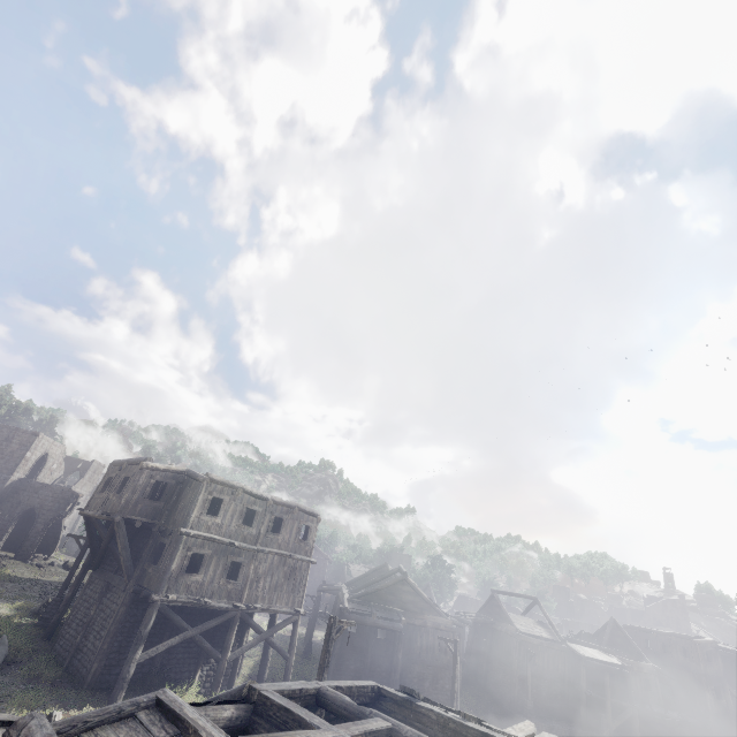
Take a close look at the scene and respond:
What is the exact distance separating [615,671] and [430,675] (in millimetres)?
18598

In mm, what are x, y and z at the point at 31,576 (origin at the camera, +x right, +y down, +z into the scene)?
(-28893, 17830, 31609)

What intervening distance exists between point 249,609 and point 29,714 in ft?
53.5

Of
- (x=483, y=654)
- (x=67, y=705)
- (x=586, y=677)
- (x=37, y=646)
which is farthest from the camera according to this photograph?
(x=483, y=654)

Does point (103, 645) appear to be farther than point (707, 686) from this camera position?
No

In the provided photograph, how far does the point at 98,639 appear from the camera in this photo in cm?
1716

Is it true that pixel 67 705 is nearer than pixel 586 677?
Yes

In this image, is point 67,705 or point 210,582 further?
point 210,582

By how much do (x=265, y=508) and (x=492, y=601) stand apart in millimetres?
32027

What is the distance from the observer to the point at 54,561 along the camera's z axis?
35.7 metres

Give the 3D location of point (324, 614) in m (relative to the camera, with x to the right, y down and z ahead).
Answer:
(-4.86, 26.94, 40.38)

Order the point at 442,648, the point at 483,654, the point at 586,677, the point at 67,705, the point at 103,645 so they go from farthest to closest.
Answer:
the point at 483,654, the point at 586,677, the point at 442,648, the point at 103,645, the point at 67,705

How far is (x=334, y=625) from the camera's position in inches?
581

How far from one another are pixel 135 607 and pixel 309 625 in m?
24.1

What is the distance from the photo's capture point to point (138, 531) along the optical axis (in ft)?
67.1

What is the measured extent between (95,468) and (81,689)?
45.9 m

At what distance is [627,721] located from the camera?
110ft

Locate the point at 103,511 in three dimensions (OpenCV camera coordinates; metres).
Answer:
(-12.67, 6.85, 17.59)

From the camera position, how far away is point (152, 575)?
1777 centimetres

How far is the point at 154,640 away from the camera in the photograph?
60.0 feet

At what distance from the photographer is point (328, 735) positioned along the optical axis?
279 inches

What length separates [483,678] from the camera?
36938 mm

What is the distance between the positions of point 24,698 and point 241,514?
9.94 m
